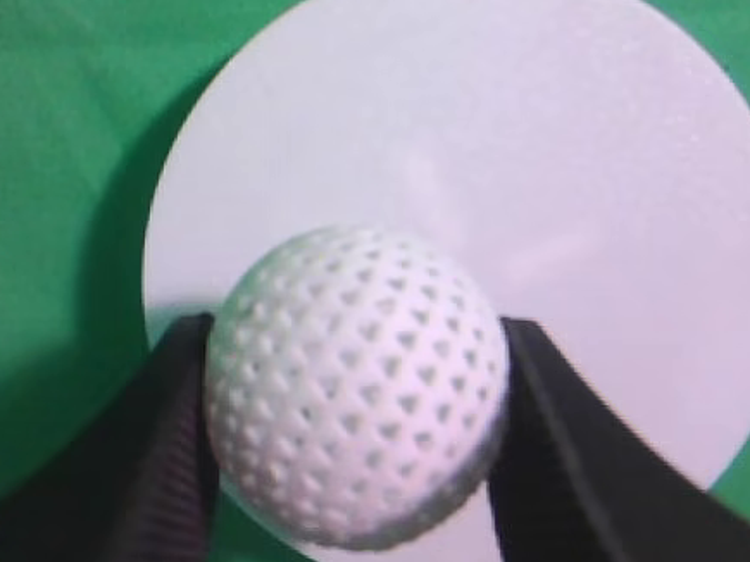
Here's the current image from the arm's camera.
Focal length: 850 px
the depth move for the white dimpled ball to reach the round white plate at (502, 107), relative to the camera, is farther
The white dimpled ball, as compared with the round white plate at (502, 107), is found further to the left in the image.
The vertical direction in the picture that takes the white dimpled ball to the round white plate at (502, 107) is up.
